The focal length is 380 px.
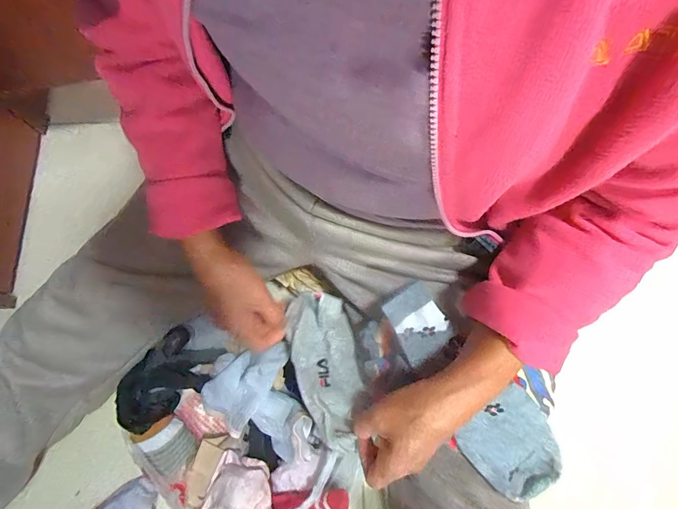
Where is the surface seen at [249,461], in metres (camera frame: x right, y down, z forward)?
(-0.112, 0.258, 0.471)

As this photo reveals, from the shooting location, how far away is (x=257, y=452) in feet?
1.580

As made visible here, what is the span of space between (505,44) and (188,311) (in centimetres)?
42.8

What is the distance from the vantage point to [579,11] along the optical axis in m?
0.135

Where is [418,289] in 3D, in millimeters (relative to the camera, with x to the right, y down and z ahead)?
(80, 36, 383)

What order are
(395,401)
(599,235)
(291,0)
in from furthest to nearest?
(395,401), (599,235), (291,0)

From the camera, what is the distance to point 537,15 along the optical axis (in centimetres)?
14.4

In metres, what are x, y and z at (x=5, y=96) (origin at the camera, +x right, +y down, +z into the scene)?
(-0.491, -0.233, 0.556)

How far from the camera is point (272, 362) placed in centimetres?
45.0

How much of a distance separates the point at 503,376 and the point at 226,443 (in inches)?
14.74

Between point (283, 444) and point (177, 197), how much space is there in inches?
12.57

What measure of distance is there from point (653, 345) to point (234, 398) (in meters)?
0.692

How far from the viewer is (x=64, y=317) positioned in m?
0.422

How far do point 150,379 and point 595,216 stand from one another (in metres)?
0.507

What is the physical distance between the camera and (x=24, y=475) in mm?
510

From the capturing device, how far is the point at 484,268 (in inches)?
15.12

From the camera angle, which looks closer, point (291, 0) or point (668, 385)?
point (291, 0)

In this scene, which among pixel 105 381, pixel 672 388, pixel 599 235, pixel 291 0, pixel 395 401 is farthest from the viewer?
pixel 672 388

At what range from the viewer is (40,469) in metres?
0.526

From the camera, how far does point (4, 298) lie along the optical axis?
56.1 cm

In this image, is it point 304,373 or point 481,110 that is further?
point 304,373

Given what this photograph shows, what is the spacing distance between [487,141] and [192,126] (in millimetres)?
276
